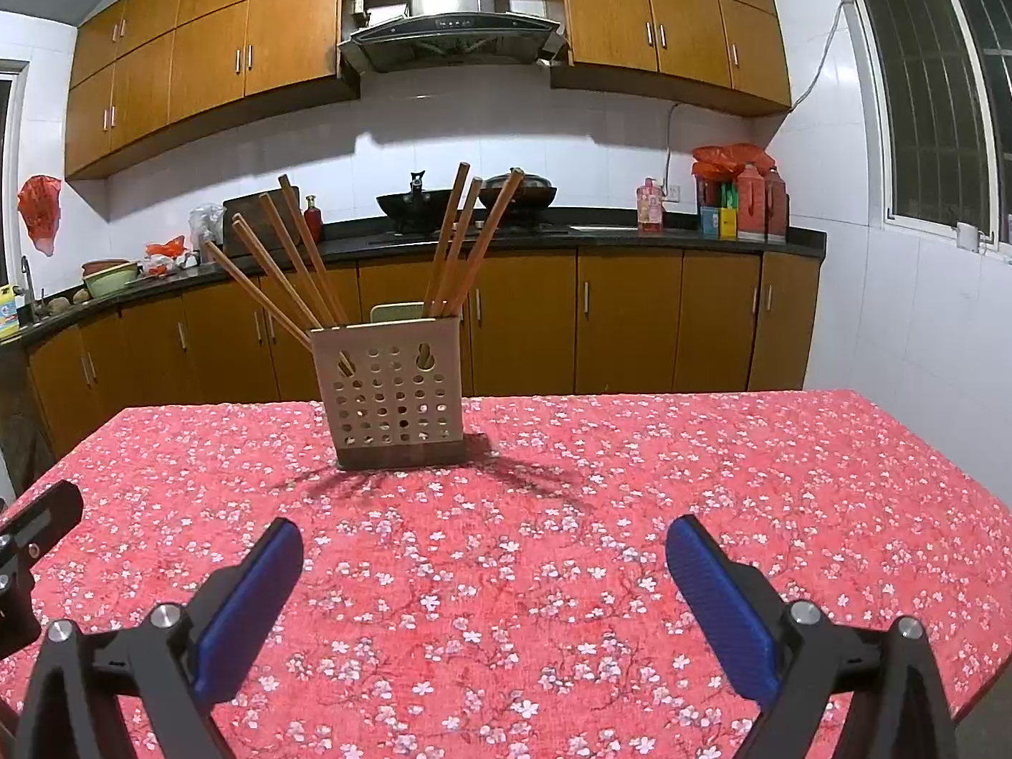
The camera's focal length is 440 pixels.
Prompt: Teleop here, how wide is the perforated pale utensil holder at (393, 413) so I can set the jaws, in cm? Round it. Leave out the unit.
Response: 13

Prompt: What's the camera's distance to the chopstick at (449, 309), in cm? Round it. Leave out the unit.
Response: 36

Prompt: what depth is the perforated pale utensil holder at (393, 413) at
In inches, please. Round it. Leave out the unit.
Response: 16

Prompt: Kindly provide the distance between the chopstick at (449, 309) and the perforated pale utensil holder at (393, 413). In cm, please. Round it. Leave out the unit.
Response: 11

